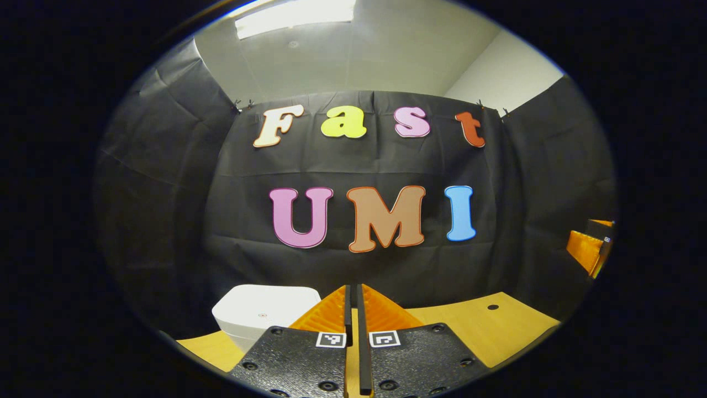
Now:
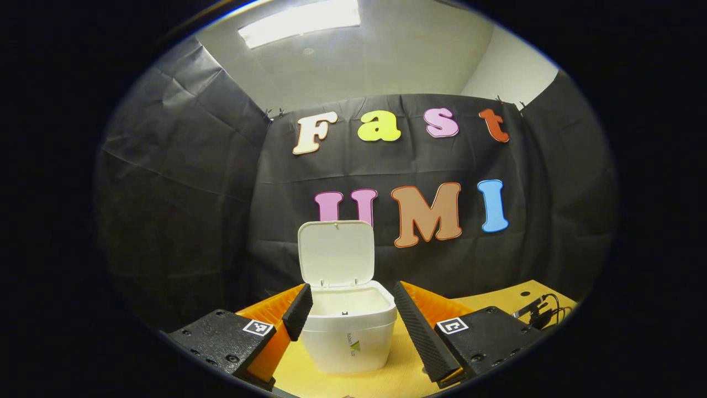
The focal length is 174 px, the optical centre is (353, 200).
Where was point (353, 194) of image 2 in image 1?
[308, 192]
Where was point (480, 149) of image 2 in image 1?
[451, 153]
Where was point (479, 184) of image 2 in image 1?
[447, 190]
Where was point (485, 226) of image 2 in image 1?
[450, 235]
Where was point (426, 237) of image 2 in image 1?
[384, 243]
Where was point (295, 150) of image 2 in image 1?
[255, 143]
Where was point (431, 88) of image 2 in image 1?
[411, 88]
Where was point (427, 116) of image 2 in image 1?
[397, 115]
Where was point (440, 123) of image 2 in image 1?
[411, 123]
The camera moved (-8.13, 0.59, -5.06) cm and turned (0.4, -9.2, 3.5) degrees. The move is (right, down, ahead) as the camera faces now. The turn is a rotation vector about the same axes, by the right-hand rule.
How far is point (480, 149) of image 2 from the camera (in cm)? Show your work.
Match in image 1: (451, 153)
Lens distortion: too large to triangulate
Estimated depth ≈ 68.7 cm
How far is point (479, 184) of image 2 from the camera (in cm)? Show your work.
Match in image 1: (447, 190)
Lens distortion: too large to triangulate
Estimated depth ≈ 67.1 cm
